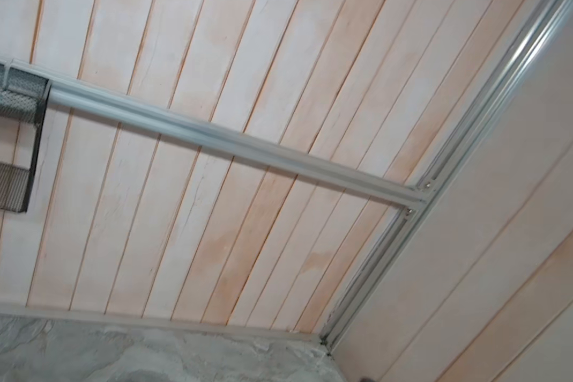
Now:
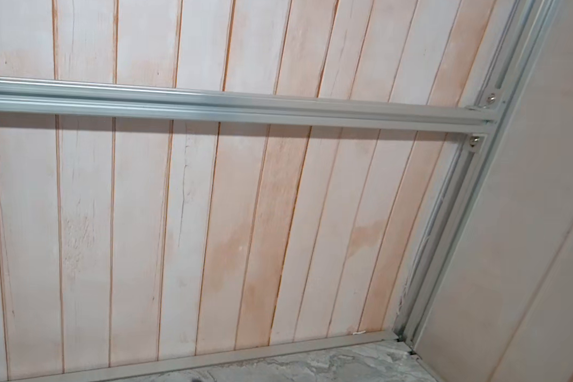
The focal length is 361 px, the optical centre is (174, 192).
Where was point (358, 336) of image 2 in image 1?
[293, 334]
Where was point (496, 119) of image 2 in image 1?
[427, 201]
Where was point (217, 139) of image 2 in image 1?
[230, 165]
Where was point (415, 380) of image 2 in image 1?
[326, 373]
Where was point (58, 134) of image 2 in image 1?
[118, 133]
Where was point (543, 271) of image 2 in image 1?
[429, 314]
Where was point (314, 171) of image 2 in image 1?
[292, 205]
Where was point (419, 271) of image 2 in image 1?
[349, 296]
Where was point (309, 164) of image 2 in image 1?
[290, 199]
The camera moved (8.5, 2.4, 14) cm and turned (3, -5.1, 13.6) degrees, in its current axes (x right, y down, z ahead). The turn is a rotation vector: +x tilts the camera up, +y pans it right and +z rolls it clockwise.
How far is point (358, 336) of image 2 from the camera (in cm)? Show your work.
Match in image 1: (293, 334)
Lens distortion: small, but non-square pixels can throw off triangulation
Estimated depth ≈ 64.3 cm
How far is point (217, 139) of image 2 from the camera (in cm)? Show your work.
Match in image 1: (230, 165)
Lens distortion: small
With the camera's turn undone = (230, 165) rotated by (-3, 5.1, -13.6) degrees = (257, 167)
Shift in x = 257 - 217 = 40 px
Pixels from centre = 257 - 174 = 83 px
Depth = (focal length · move right - pixels from centre · move ahead) / shift = (361 · 8.5 - 83 · 14) / 40 = (3068.5 - 1162) / 40 = 1906.5 / 40 = 47.7 cm
